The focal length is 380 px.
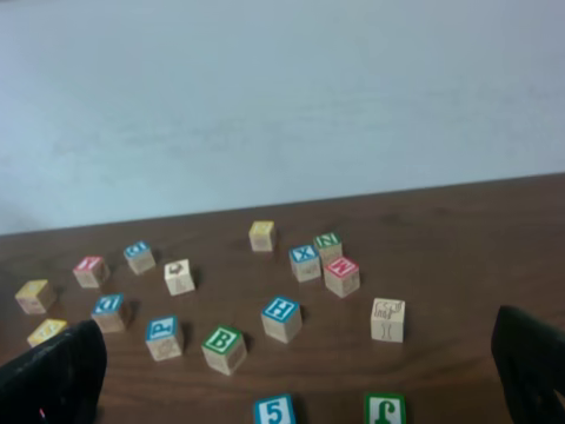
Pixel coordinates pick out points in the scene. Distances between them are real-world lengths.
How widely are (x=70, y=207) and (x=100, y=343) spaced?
663mm

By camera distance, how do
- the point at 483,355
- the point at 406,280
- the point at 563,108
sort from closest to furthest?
the point at 483,355 → the point at 406,280 → the point at 563,108

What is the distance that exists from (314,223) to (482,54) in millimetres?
332

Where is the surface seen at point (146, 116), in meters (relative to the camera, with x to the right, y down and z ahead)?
(-0.206, -0.146, 0.581)

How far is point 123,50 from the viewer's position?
0.54 meters

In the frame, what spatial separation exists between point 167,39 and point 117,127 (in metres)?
0.16

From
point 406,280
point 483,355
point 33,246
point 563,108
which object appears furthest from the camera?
point 33,246

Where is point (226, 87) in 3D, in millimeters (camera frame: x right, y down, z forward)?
(-81, -180, 555)

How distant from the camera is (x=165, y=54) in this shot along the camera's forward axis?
1.758ft

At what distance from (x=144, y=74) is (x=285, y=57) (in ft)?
0.67

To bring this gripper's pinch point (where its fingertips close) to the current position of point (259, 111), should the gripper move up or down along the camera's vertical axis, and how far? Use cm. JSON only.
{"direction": "up", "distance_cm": 18.5}

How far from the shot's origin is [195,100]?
56.7cm

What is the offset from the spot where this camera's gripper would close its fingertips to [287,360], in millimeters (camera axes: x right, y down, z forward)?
(4, 112, 281)

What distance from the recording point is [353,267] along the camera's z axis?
1.419ft

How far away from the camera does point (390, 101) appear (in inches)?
21.90

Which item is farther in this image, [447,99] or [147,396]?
[447,99]

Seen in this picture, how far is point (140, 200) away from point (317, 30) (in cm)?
39.5

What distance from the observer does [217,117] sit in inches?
22.74

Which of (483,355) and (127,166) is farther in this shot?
(127,166)

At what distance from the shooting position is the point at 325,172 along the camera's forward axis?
616 millimetres

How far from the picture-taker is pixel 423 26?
0.50 m

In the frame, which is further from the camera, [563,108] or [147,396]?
[563,108]

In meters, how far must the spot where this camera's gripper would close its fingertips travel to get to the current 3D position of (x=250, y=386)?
0.29

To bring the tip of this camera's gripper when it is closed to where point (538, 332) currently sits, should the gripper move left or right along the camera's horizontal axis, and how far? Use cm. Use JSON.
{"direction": "right", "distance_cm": 5.1}

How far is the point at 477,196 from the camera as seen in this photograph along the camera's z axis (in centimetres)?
57.9

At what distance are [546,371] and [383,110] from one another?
1.741ft

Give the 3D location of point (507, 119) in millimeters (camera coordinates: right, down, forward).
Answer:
(338, -139, 562)
